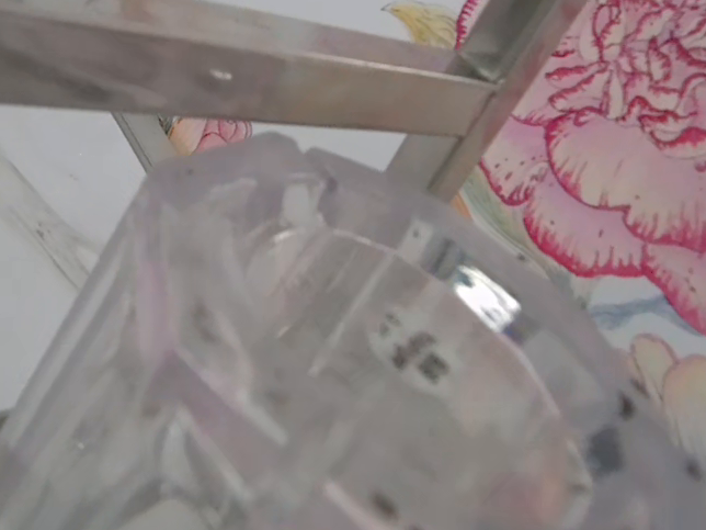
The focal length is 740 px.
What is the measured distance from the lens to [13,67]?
0.07 m

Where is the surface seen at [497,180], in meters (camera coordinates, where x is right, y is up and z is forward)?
(0.050, 0.031, 0.282)

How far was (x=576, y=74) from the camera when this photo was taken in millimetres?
263

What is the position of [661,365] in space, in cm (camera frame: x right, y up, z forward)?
(9.0, -2.6, 25.3)

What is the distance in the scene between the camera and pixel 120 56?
0.08 meters

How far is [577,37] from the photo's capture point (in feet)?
0.86

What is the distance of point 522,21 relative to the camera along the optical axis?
0.451 feet

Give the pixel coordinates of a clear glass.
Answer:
(308, 493)

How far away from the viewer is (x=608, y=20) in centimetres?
25.5

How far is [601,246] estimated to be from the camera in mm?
262

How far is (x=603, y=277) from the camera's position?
0.26 meters
